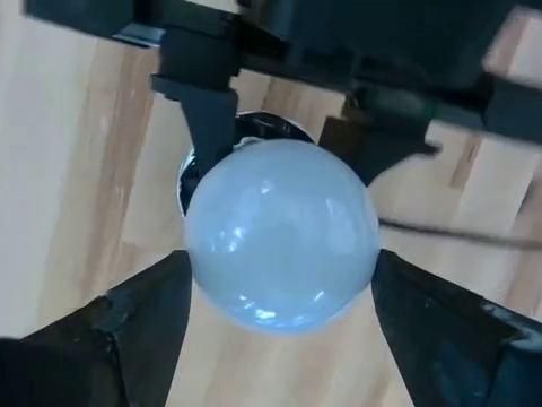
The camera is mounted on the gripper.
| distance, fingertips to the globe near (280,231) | 0.018 m |
